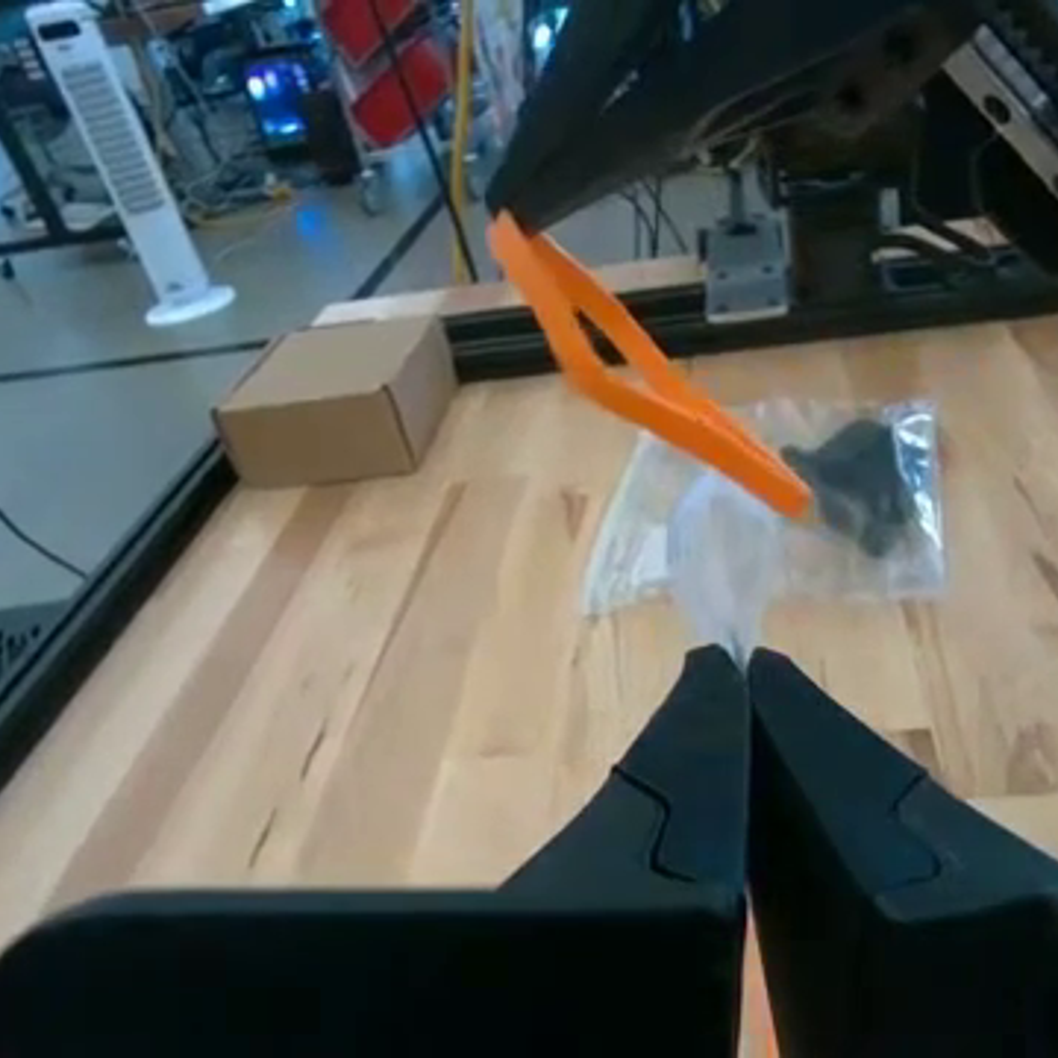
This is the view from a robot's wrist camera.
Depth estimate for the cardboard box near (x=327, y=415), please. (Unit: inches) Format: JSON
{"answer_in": 20.3}
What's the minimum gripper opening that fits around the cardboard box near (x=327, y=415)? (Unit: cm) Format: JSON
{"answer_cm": 13.3}
